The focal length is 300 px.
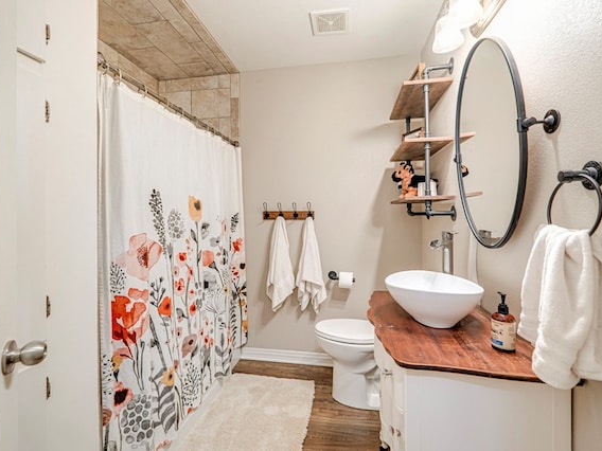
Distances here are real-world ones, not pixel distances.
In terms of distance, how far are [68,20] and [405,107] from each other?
1.86 meters

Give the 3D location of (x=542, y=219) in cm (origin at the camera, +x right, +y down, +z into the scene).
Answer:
(76, -2, 97)

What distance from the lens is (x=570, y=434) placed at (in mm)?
829

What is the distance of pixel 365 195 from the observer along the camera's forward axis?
2428 mm

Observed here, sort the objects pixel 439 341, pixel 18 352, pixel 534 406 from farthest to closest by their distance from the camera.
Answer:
1. pixel 439 341
2. pixel 534 406
3. pixel 18 352

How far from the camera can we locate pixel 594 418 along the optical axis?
762 mm

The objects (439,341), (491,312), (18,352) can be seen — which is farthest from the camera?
(491,312)

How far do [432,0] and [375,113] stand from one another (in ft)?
2.54

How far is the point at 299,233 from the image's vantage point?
2.52 m

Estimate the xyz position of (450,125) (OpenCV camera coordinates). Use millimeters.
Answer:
(857, -577, 1741)

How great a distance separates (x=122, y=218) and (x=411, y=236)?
2.01 meters

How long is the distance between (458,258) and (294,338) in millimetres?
1495

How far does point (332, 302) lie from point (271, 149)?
4.57 feet

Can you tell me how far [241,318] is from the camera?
2471 millimetres

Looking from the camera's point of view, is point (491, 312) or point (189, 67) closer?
point (491, 312)

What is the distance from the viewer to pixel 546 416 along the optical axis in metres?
0.83

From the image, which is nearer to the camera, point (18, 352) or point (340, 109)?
point (18, 352)

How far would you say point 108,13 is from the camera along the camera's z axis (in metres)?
1.81

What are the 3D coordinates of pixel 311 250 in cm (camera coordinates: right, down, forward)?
(8, 20, 242)

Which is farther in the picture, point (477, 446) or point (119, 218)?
point (119, 218)

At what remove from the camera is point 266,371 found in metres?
2.39

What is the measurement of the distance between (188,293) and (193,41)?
1.80 meters

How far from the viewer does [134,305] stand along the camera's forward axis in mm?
1259
